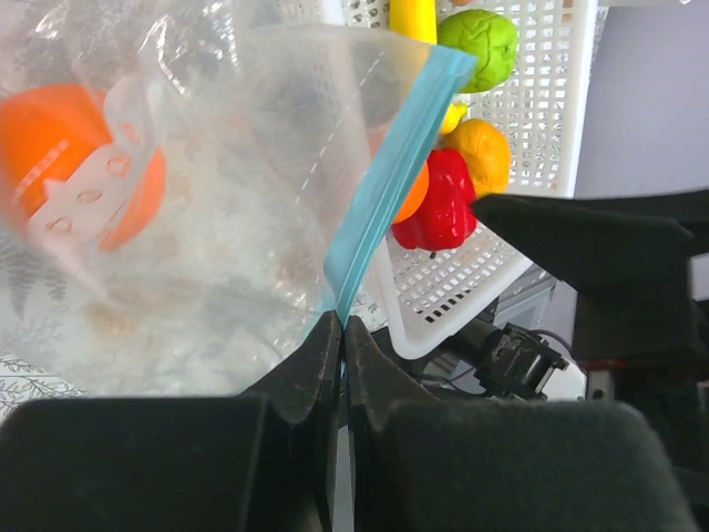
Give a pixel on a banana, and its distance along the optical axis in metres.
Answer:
(412,17), 0.319 metres

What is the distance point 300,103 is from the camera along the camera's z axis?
0.326 m

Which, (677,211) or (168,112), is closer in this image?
(677,211)

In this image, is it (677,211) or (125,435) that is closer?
(125,435)

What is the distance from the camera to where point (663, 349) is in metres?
0.170

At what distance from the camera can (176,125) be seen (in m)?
0.282

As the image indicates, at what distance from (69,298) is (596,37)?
680 millimetres

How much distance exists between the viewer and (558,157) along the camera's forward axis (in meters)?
0.436

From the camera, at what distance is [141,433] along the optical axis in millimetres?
32

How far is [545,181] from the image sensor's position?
1.487ft

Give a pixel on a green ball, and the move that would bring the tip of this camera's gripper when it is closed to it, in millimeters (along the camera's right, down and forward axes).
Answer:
(479, 44), offset (108, -199, 196)

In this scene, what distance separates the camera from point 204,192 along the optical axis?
31.1cm

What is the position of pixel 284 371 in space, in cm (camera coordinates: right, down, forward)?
(-1.3, 2.2, 9.2)

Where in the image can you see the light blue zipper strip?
(388, 188)

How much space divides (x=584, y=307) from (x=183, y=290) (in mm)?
267

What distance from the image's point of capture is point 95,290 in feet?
0.942

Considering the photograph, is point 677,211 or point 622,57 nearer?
point 677,211

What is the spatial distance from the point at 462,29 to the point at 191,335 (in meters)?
0.329

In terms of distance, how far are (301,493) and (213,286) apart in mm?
305

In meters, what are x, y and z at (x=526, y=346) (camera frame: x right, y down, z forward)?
(0.211, 0.089, 0.504)
